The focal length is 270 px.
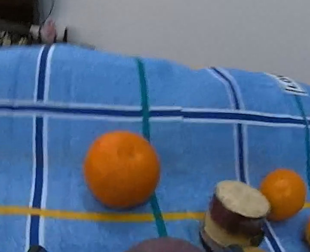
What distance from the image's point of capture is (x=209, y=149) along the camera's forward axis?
19.9 cm

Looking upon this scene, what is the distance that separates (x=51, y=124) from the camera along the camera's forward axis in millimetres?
179

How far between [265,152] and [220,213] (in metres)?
0.097

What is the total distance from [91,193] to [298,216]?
162 millimetres

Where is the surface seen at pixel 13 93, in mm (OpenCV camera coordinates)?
(-105, -29, 179)

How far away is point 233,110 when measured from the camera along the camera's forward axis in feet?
0.682

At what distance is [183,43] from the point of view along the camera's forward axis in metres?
1.191

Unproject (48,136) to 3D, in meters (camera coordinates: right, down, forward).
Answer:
(-0.075, 0.006, 0.177)

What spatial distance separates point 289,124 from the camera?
219mm

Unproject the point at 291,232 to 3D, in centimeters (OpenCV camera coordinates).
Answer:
(10.5, 7.4, 16.7)

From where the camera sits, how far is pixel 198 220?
0.164 meters

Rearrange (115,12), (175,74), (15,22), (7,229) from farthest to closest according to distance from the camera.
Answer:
1. (15,22)
2. (115,12)
3. (175,74)
4. (7,229)

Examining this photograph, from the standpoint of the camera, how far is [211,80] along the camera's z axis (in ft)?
0.722

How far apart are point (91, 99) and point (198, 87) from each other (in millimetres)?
86

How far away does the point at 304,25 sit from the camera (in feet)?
2.904

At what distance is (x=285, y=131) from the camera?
0.216 m

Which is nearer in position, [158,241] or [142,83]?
[158,241]

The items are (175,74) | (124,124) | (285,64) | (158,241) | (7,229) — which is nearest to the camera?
(158,241)

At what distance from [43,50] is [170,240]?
0.181 meters

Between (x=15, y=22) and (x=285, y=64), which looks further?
(x=15, y=22)

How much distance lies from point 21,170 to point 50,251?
0.220 ft

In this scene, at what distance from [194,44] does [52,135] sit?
1091 mm

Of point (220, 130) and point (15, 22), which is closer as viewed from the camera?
point (220, 130)
